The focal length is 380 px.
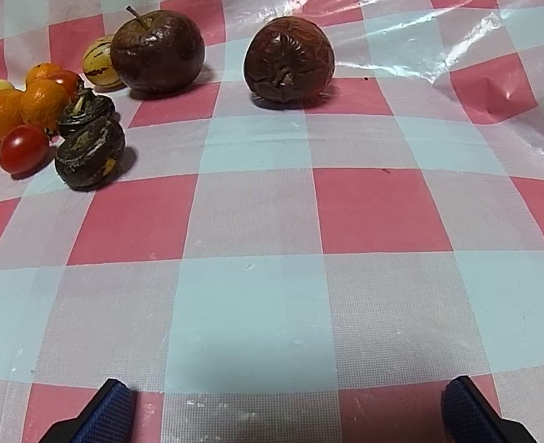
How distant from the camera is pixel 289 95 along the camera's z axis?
0.220 m

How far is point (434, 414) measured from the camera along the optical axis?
100 mm

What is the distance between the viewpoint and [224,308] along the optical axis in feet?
0.436

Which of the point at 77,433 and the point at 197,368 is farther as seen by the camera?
the point at 197,368

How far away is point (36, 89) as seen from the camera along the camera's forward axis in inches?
8.64

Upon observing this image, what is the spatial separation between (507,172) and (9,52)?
1.414 ft

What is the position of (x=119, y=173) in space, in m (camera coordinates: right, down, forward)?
(-0.084, -0.028, 0.196)

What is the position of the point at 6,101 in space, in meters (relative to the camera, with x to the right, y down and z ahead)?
(-0.203, -0.100, 0.225)

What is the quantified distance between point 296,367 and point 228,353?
24 mm

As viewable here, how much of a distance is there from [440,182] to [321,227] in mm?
71

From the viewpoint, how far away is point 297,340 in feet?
0.402

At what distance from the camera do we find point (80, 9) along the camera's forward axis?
273 millimetres

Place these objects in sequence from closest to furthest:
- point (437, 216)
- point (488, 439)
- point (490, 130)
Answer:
1. point (488, 439)
2. point (437, 216)
3. point (490, 130)

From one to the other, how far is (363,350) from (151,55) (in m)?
0.217

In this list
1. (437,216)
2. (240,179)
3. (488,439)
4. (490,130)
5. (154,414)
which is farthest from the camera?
(490,130)

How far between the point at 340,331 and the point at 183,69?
0.204 meters

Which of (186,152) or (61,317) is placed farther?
(186,152)

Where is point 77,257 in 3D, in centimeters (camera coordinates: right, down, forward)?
(-8.9, 1.4, 15.5)

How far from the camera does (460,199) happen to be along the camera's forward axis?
16.9 centimetres

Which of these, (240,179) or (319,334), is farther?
(240,179)

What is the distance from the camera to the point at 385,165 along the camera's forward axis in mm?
187

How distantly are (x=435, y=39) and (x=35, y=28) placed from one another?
35.2 centimetres

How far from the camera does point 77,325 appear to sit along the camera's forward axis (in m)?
0.130
